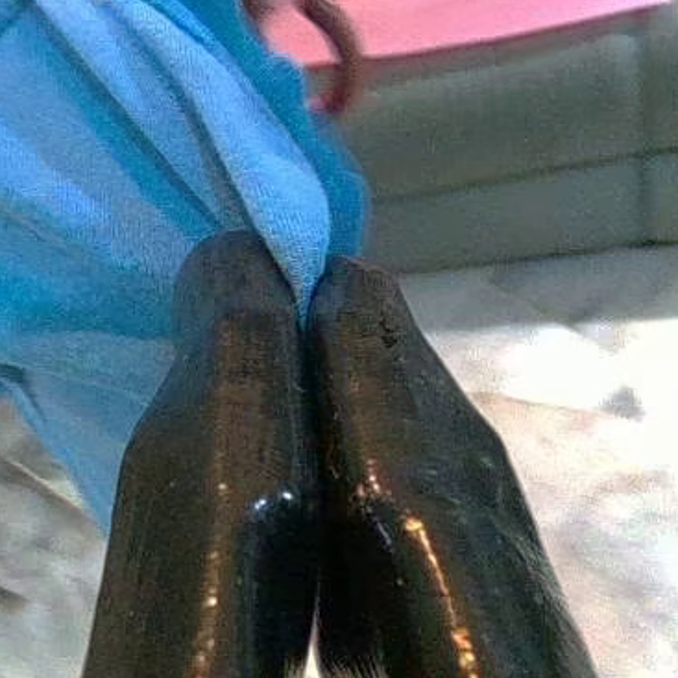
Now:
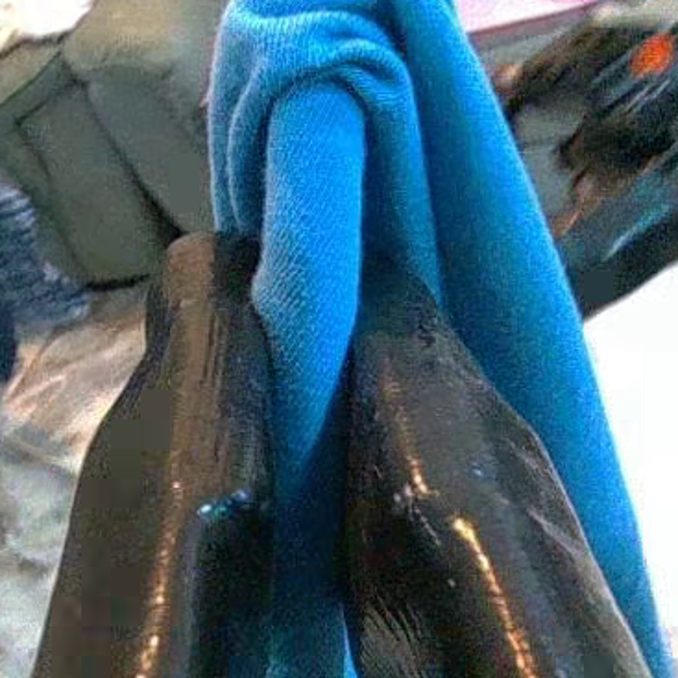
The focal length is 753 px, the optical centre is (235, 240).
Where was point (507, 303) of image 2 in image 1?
moved
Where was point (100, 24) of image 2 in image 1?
hidden
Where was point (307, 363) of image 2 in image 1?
moved
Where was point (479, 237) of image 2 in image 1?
moved
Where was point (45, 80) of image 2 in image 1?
hidden
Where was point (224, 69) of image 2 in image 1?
moved
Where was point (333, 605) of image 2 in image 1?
on the gripper
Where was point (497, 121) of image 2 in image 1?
moved
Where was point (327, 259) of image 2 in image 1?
moved
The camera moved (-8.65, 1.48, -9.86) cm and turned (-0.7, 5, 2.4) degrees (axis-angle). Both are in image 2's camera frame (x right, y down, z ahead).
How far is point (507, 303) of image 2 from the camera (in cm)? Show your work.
Match in image 1: it moved, so can't triangulate
Depth by eye ≈ 9.2 cm
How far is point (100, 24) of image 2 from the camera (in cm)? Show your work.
Match in image 1: hidden, so can't triangulate
Depth by eye ≈ 113.4 cm
